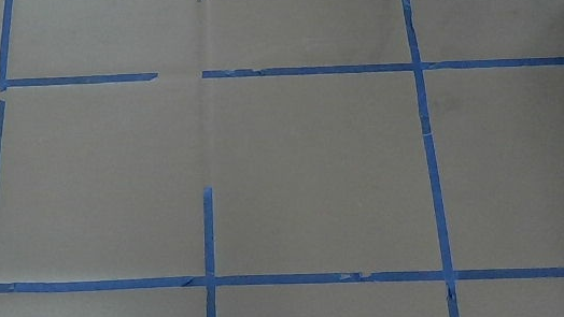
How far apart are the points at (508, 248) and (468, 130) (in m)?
0.134
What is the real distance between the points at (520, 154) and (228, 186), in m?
0.322
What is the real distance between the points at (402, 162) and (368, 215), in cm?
7.1
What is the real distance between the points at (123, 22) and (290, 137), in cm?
24.8
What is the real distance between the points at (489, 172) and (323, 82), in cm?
20.4
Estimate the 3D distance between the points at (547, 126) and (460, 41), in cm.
13.5
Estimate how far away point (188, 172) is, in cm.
83.4
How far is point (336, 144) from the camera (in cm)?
83.8
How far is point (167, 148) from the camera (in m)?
0.848
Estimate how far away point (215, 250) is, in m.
0.796
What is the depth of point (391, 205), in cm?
80.8
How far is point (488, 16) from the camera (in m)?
0.896
